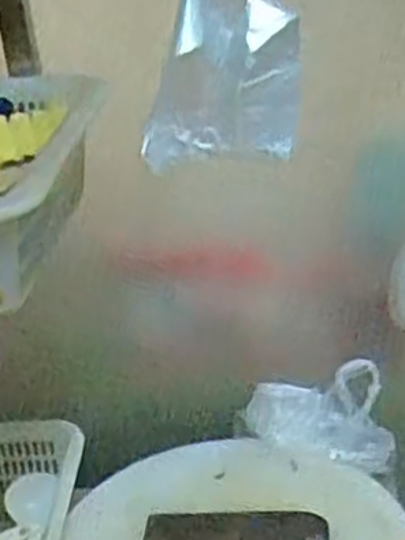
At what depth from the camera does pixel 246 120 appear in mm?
920

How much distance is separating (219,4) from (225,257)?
341mm

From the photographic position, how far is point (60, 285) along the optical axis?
1.10 metres

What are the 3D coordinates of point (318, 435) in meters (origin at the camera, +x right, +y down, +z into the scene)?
(0.136, 0.195, 1.029)

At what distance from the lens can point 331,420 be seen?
1026 millimetres

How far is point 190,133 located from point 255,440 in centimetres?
35.4

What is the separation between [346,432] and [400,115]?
0.37 metres

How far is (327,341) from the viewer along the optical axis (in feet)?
3.82

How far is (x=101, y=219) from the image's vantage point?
3.338 ft

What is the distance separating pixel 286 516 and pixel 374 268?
12.86 inches

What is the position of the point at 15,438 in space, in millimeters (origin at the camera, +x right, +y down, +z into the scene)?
(-216, 195, 1014)

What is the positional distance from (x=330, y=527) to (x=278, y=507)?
60mm

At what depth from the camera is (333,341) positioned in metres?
1.16

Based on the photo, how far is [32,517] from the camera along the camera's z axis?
39.03 inches

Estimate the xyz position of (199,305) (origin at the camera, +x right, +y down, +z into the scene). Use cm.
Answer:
(-0.4, 4.7, 113.8)

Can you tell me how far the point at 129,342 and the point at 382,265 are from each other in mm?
345

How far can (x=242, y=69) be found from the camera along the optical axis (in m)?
0.87

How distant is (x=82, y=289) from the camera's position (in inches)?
43.70
